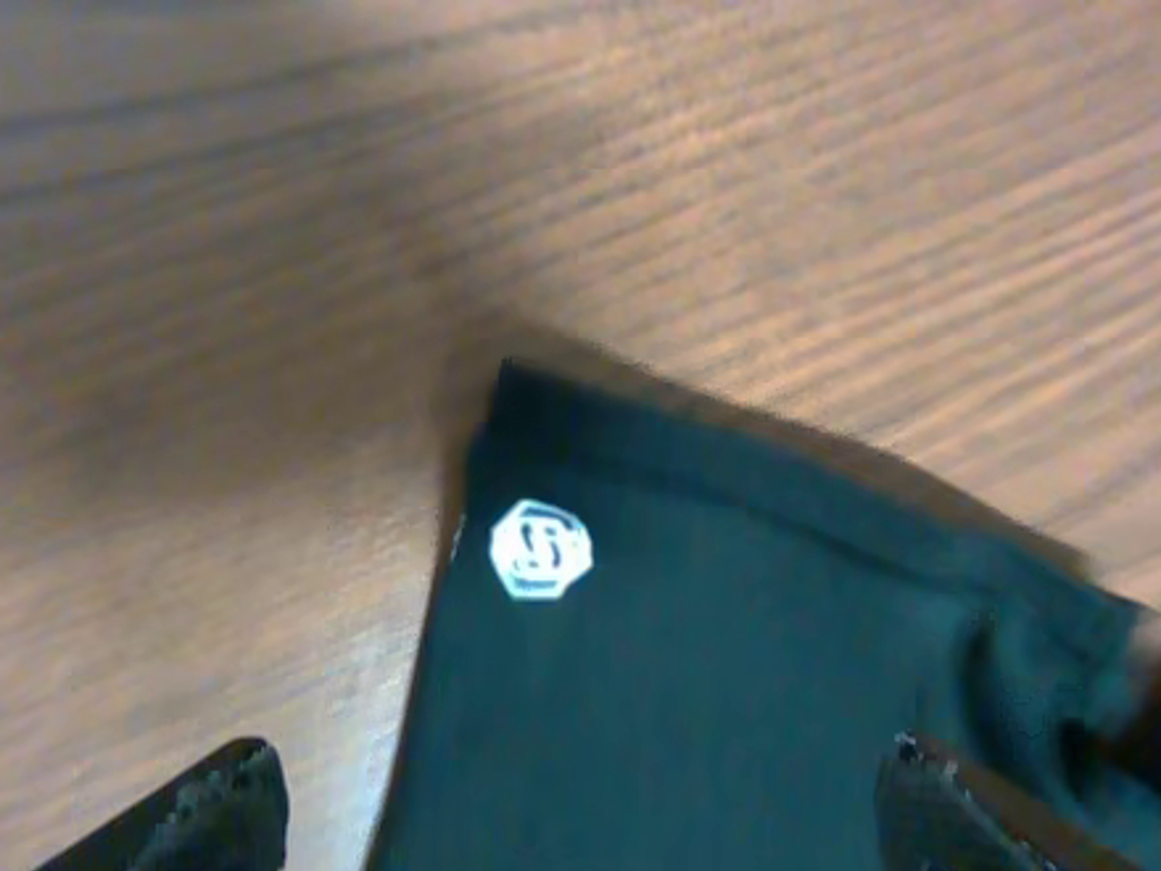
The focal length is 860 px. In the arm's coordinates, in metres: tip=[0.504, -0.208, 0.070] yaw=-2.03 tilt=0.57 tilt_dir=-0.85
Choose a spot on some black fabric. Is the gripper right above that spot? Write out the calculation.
Black fabric: at (658, 716)
Spot straight below the gripper: (486, 668)
Error right in the image ≈ 0.037 m
Error up in the image ≈ -0.011 m
Image right, in the arm's axes = (cos(yaw), sin(yaw)) = (cos(-2.03), sin(-2.03)) = (-0.443, -0.896)
Image up, in the arm's axes = (-sin(yaw), cos(yaw)) = (0.896, -0.443)
Move = error right × image right + error up × image up = 0.037 × (-0.443, -0.896) + (-0.011) × (0.896, -0.443) = (-0.026, -0.028) m
New position = tip + move = (0.504, -0.208) + (-0.026, -0.028) = (0.478, -0.236) m
Length of the move = √((-0.026)² + (-0.028)²) = 0.038 m
Lined up (within 0.02 m)? 0.038 ≥ 0.02, so no
